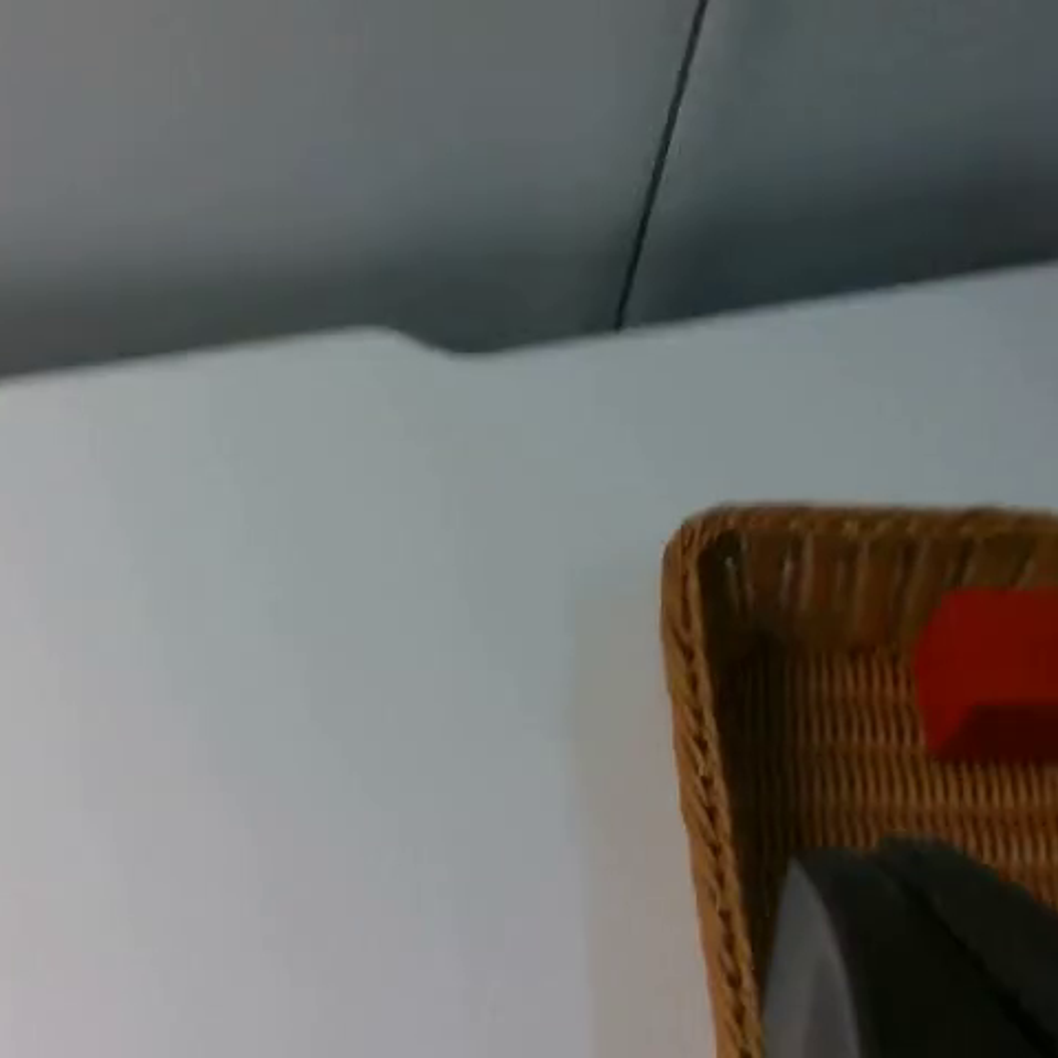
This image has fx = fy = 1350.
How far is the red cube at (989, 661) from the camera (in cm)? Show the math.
True span ≈ 6.9 cm
Edges: (989, 589), (989, 761)
Apparent span = 761 − 589 = 172 px
Depth = focal length × true span / apparent span = 1350 × 6.9 / 172 = 54.2 cm
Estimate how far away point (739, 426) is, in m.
0.67
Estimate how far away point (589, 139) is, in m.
0.66
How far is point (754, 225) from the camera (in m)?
0.72
